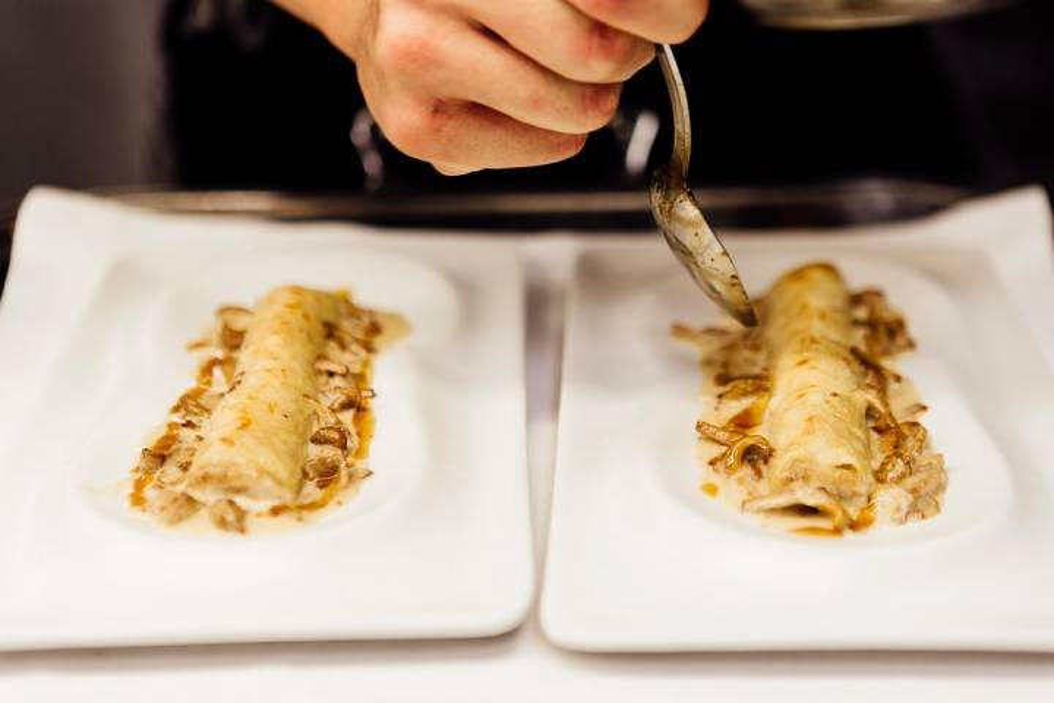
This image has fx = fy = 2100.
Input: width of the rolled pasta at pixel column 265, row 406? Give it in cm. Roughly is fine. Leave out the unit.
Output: 3
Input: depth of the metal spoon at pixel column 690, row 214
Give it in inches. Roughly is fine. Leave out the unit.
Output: 33
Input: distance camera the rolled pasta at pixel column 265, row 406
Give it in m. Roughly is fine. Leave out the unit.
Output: 0.81
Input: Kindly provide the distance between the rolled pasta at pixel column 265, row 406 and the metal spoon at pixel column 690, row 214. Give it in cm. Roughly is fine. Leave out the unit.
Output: 18
